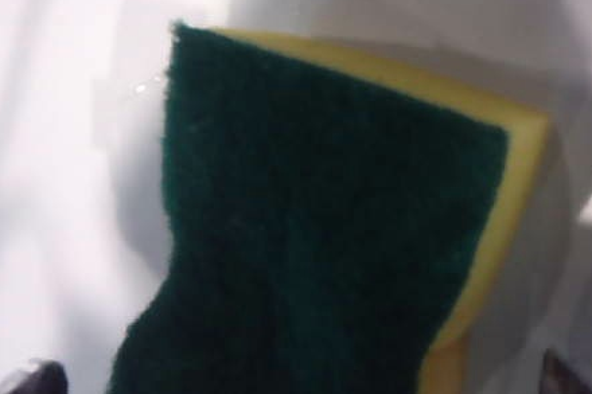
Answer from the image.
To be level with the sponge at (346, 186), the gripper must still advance 1.9 cm.
